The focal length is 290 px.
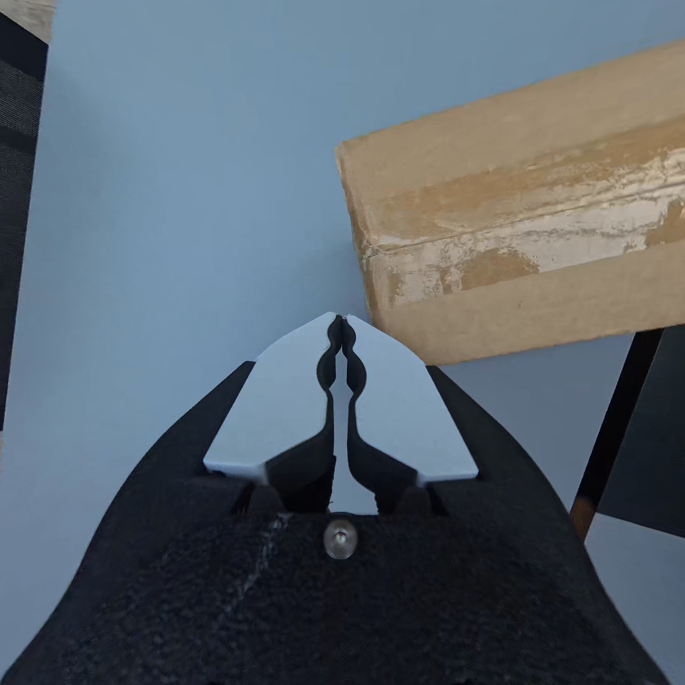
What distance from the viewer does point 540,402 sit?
0.840 feet

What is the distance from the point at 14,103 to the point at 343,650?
0.512 meters

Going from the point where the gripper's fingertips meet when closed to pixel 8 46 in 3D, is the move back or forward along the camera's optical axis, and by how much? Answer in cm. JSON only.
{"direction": "forward", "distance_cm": 13.9}

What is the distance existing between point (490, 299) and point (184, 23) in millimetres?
365

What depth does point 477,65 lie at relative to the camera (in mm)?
237

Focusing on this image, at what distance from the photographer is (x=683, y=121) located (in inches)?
4.17

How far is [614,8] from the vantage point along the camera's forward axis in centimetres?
22.4

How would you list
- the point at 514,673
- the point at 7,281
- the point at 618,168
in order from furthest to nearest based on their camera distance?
the point at 7,281 > the point at 618,168 > the point at 514,673

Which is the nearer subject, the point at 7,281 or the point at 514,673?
the point at 514,673

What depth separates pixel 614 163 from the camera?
0.358ft

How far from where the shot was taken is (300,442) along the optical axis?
0.069 m

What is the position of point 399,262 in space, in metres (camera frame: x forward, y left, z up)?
(0.122, -0.024, 0.034)

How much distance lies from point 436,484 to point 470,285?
8.6cm

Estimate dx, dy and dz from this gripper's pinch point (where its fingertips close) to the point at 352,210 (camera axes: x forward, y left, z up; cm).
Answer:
(-1.6, -0.5, 4.7)

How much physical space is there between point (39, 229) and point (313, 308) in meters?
0.292

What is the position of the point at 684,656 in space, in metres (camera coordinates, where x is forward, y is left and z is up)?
(0.264, -0.313, -0.288)

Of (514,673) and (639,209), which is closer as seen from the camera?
(514,673)

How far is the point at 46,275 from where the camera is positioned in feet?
0.967

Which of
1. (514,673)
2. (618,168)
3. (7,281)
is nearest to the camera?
(514,673)

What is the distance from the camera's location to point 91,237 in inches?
11.26

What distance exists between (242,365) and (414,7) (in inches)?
13.13

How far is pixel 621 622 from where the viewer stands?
44 millimetres

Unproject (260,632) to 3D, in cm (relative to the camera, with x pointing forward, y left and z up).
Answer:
(3.9, 1.1, -3.9)

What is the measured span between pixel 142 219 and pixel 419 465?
335 mm

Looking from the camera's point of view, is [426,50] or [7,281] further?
[7,281]

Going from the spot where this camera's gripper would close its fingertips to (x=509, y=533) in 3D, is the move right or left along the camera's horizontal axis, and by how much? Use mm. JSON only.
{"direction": "right", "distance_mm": 32}

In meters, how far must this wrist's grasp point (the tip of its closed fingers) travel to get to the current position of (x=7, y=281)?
0.409
